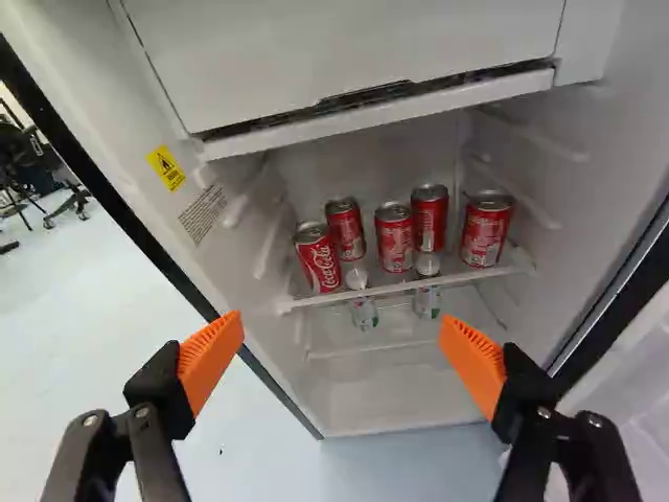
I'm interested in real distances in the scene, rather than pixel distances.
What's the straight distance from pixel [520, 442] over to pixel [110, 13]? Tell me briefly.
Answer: About 13.7 inches.
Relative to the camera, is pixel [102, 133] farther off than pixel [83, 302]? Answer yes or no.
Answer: no
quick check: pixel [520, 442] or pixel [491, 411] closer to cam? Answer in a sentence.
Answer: The closer one is pixel [520, 442].
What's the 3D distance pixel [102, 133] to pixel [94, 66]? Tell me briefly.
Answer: Approximately 1.7 inches.
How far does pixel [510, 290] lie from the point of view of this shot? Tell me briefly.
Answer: 17.3 inches, roughly.
